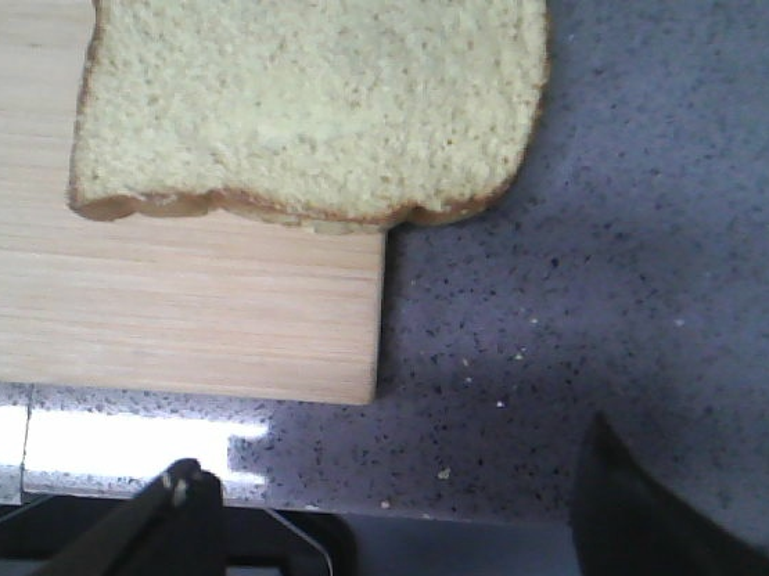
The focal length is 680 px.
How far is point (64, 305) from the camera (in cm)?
21.8
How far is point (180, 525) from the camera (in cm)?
9.6
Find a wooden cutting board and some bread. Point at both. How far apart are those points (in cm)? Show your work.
Wooden cutting board: pixel (221, 303), depth ≈ 22.0 cm
Bread: pixel (324, 114), depth ≈ 20.8 cm
Offset in the image plane ≈ 6.7 cm
Depth offset = 22.0 − 20.8 = 1.2 cm
Distance = √(offset in the image plane² + depth offset²) = √(6.7² + 1.2²) = 6.8 cm
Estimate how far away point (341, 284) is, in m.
0.221
